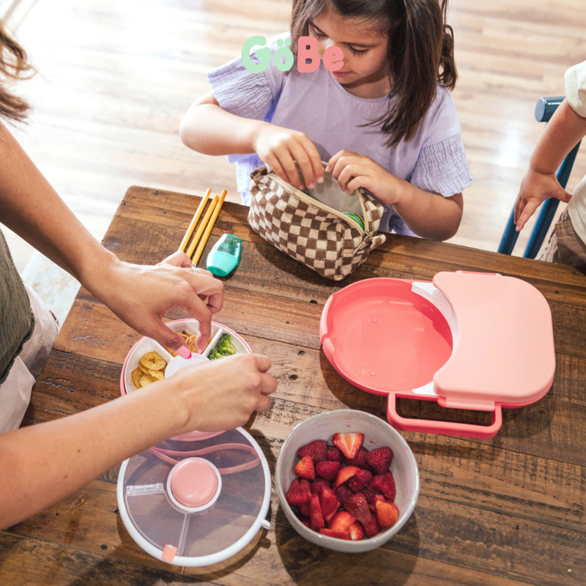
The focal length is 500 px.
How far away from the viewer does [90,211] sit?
214 centimetres

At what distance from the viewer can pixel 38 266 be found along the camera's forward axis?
76.6 inches

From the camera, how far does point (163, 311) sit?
77 cm

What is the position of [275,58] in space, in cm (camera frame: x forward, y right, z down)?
(104, -4, -49)

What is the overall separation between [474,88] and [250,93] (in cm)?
199

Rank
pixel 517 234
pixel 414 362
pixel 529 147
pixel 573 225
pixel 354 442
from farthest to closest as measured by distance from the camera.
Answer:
pixel 529 147 → pixel 517 234 → pixel 573 225 → pixel 414 362 → pixel 354 442

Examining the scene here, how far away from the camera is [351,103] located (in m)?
1.06

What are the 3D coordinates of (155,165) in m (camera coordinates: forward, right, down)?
(2.30, -0.64, -0.59)

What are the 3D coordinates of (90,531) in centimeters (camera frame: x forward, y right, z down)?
(69, -28, 33)

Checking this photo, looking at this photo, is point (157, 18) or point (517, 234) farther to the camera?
point (157, 18)

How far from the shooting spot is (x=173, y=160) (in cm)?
232

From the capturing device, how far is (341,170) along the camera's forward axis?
36.0 inches

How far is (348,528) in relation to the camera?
0.66 metres

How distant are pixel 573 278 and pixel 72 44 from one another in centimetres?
286

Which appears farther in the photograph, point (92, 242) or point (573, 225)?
point (573, 225)

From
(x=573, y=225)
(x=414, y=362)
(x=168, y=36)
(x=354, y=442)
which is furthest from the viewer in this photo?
(x=168, y=36)

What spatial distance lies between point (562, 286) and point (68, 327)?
926 millimetres

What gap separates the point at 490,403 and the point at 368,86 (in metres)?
0.69

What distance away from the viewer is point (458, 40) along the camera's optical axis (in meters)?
2.85

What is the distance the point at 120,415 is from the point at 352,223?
50 centimetres

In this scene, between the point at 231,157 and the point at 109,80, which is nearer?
the point at 231,157

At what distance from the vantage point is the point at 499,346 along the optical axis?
80 cm

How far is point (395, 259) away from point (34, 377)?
739mm
